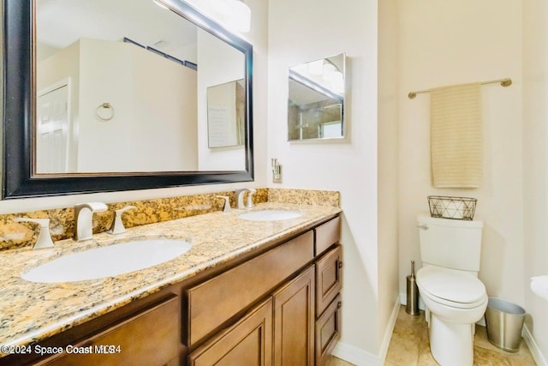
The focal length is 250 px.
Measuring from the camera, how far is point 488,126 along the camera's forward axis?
1.81 m

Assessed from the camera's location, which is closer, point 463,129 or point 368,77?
point 368,77

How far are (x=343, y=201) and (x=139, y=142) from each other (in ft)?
3.70

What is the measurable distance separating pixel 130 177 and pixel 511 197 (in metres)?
2.35

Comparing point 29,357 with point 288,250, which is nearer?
point 29,357

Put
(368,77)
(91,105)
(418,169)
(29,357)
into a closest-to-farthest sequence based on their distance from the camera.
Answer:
(29,357)
(91,105)
(368,77)
(418,169)

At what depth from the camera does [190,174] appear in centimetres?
128

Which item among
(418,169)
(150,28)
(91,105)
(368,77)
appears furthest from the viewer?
(418,169)

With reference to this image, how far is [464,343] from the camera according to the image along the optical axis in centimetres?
142

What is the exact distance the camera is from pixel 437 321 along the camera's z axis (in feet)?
4.95

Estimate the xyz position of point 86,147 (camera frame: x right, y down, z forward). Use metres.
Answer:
(-0.69, -0.13, 0.93)

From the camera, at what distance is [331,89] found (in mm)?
1542

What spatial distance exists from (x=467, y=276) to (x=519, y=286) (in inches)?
18.9

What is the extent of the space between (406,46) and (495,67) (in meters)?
0.64

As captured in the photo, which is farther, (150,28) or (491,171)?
(491,171)

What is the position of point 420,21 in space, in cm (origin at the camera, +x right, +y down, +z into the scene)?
(118, -130, 204)

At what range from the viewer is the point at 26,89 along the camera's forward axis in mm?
771

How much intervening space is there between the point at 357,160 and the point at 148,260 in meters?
1.17

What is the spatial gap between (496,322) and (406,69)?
6.28 feet

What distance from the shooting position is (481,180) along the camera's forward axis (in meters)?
1.83

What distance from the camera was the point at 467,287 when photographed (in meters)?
1.45

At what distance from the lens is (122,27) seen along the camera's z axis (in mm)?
1034

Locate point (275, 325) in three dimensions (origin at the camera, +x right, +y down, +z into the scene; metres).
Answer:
(0.00, 0.52, 0.92)
